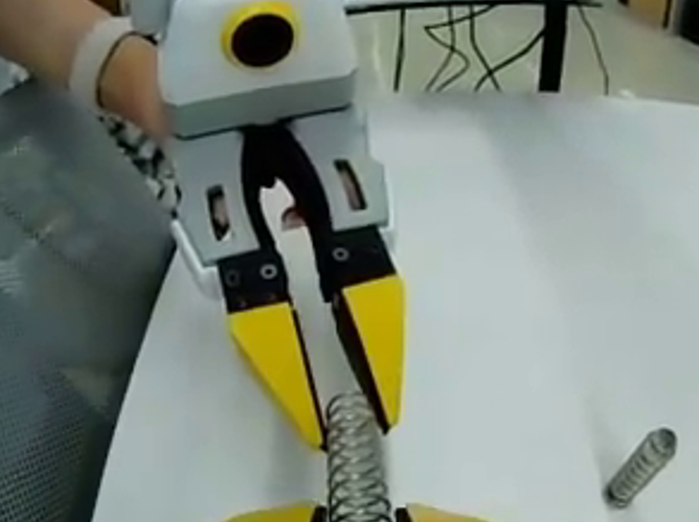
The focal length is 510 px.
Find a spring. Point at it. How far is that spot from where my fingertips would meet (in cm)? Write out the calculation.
Where the fingertips would meet: pixel (364, 519), depth ~ 12.5 cm
Spring: pixel (354, 435), depth ~ 14.3 cm
Ahead = object depth - fingertip depth = 14.3 - 12.5 = 1.8 cm
Right of the fingertips ~ -0.3 cm
Down from the fingertips ~ -1.9 cm
Distance = sqrt(ahead**2 + right**2 + down**2) = sqrt(1.8**2 + (-0.3)**2 + (-1.9)**2) = 2.6 cm
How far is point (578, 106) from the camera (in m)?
0.53
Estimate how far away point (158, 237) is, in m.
0.37
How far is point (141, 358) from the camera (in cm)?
29.7
